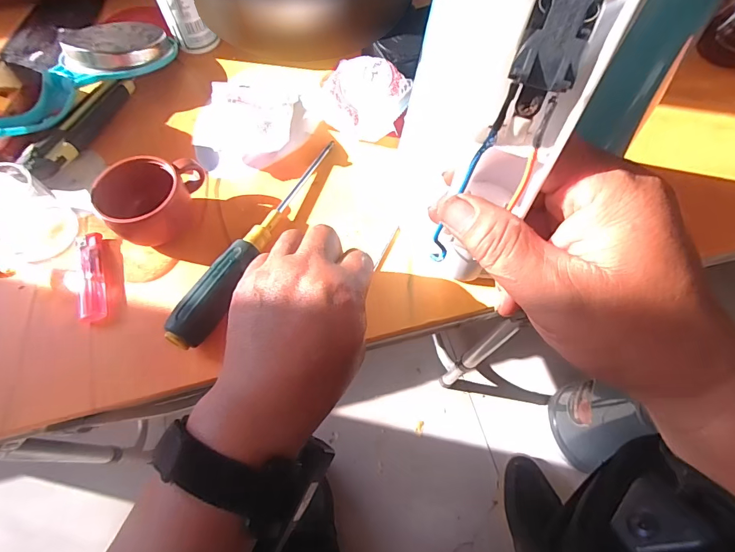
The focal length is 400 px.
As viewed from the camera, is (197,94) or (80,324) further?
(197,94)

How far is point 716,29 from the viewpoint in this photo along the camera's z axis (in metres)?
0.43

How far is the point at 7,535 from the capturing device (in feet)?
2.37

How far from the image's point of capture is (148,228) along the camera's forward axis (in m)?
0.31

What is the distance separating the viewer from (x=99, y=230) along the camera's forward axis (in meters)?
0.34

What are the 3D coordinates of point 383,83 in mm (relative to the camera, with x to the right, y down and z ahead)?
(15, -185, 378)

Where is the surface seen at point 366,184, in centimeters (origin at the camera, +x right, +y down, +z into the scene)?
(-0.2, -8.5, 36.8)

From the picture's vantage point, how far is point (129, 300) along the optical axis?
31.0cm

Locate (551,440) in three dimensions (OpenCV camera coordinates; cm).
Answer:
(34.4, 30.7, 74.9)

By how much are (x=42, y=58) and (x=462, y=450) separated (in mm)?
849

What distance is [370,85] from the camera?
37.9 centimetres

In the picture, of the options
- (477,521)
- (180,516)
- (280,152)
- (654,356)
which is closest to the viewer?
(654,356)

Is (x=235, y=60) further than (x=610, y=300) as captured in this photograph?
Yes

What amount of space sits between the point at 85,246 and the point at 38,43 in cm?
29.4

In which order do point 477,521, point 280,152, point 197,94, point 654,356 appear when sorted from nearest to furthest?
point 654,356 → point 280,152 → point 197,94 → point 477,521

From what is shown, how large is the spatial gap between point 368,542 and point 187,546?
59.0 cm

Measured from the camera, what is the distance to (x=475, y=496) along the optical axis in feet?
2.38

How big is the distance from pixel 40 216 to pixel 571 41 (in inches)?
16.76

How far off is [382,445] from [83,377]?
585 millimetres

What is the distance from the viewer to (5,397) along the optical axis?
27.6cm

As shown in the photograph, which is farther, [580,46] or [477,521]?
[477,521]

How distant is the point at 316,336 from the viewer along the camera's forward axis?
220 mm

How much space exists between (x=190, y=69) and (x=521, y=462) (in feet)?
2.52
